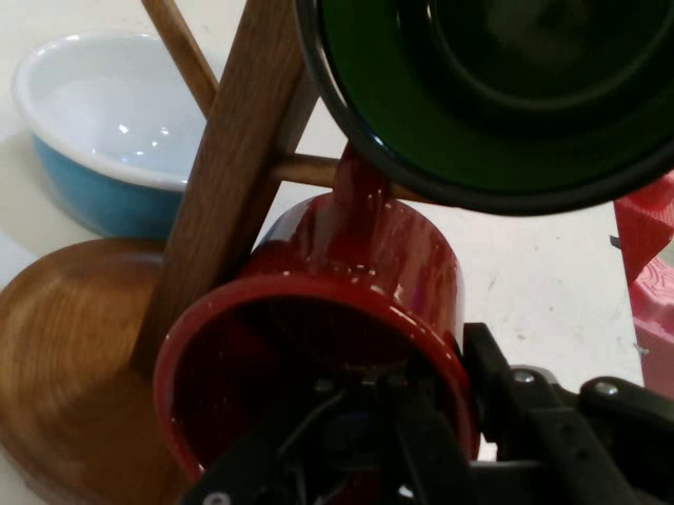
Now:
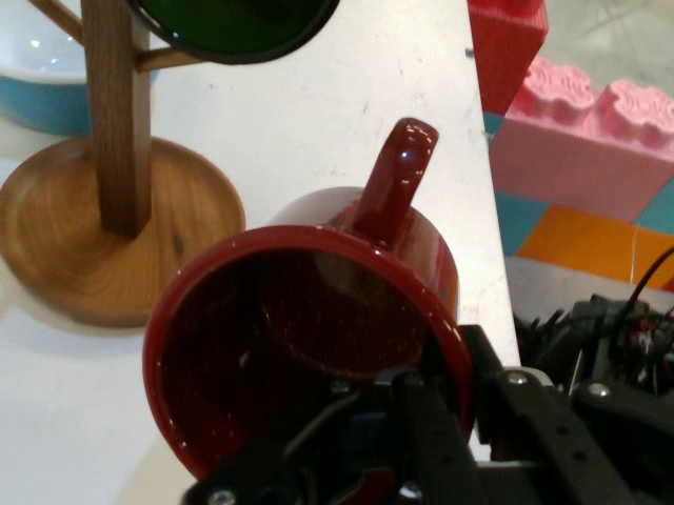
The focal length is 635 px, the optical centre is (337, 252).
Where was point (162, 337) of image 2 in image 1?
moved
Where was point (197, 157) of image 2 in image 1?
hidden
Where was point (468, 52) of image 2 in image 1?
[612, 239]
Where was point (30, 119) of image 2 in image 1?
[88, 217]
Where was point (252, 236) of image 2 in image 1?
moved
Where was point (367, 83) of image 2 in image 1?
[495, 252]
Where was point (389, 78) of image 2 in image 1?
[521, 251]
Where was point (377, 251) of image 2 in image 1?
moved
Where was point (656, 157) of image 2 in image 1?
out of view
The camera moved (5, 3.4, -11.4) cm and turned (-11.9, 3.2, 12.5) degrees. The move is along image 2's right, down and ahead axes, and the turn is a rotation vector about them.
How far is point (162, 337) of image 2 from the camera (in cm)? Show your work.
In image 1: it moved, so can't triangulate
Estimated depth ~ 16.9 cm
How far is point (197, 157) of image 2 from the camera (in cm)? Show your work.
In image 1: hidden, so can't triangulate
Estimated depth ~ 45.1 cm
